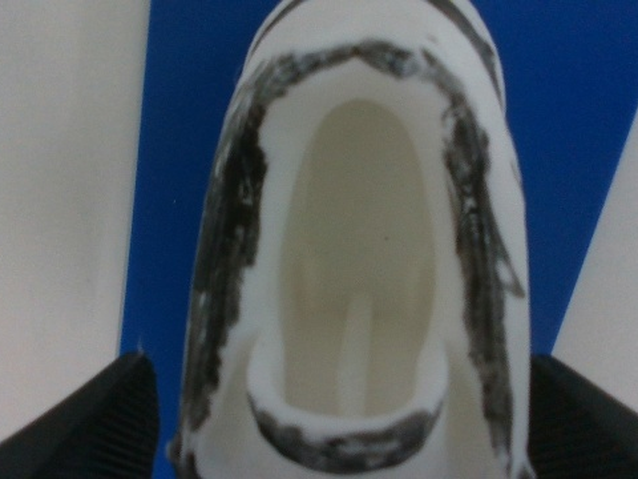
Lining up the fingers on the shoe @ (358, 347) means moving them 0.3 cm to the right and 2.2 cm up.
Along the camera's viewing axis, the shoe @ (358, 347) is 9.4 cm out.
